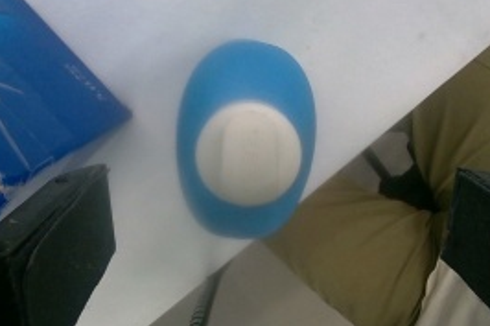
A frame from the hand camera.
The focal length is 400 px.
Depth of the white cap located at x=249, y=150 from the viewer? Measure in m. 0.115
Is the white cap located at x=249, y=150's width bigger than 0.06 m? no
